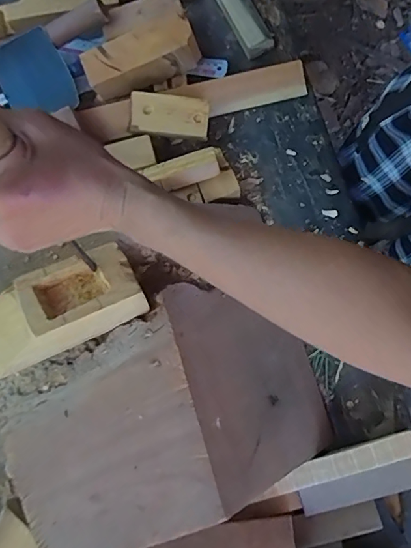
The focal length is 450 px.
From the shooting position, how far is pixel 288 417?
0.516 metres

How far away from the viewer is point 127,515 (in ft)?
1.364

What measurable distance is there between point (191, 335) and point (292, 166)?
30.0cm

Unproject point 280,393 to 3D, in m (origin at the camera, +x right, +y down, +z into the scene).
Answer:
(0.087, 0.139, 0.522)

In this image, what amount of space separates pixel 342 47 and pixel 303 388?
1115 millimetres

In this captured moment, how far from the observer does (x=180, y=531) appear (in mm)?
410

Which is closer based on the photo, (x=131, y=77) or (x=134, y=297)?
(x=134, y=297)

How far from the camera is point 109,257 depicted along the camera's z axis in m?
0.430

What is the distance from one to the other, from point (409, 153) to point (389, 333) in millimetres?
337

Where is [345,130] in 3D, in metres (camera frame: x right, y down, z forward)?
(0.393, -0.401, 1.233)

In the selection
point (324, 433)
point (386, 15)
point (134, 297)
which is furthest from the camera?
point (386, 15)

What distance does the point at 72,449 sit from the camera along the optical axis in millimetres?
427

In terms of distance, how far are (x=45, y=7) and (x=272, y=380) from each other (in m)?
0.607

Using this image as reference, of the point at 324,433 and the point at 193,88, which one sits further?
the point at 193,88

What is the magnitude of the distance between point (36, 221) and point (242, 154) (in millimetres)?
416

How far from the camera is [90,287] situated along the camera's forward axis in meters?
0.434

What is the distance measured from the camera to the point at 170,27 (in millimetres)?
585

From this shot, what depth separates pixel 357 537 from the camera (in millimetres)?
514

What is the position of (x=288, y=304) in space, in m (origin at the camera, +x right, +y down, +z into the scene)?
(0.050, 0.018, 0.269)

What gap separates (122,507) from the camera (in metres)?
0.417

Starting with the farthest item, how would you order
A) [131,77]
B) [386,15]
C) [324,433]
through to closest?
[386,15] > [131,77] > [324,433]

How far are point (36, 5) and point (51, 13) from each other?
0.89 inches

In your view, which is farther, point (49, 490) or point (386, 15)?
point (386, 15)
